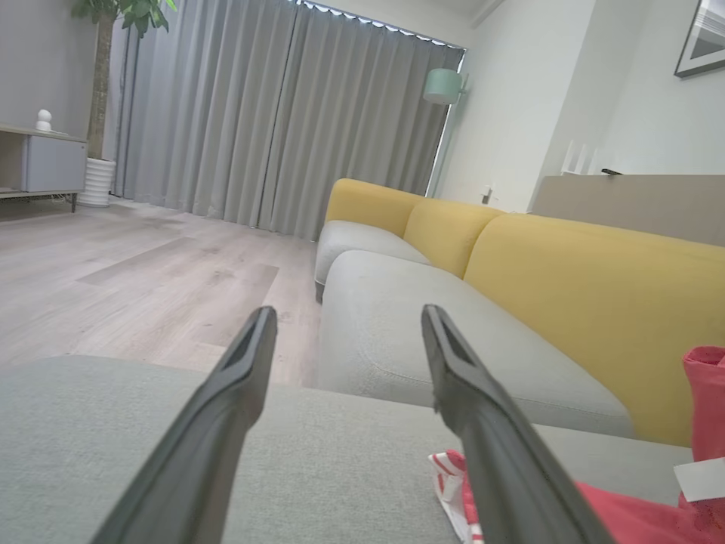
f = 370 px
Tell me how far into the scene point (405, 460) sits, measured from the camera. Give it in feet.
~1.1 ft.
Point (405, 460) is how far from point (423, 270), in feet?
~3.7 ft.
Distance from point (662, 106) to point (439, 254), in feet?
~3.7 ft.
How far is point (439, 254) from me, looking through this camera, in feet?
~6.6 ft.
Can you measure point (398, 224) to point (350, 217), in feet?
~1.2 ft.
Please tell me the depth of point (398, 224) as seen from the camera. Give it in feet.
~9.4 ft.
Please verify whether the lens is less than 7.4 ft from point (423, 270). Write 1 for yes and 0 for no.
1
When you look at this picture and think about how far things are from the camera, which would you say is nearer, point (300, 191) or point (350, 217)?
Point (350, 217).
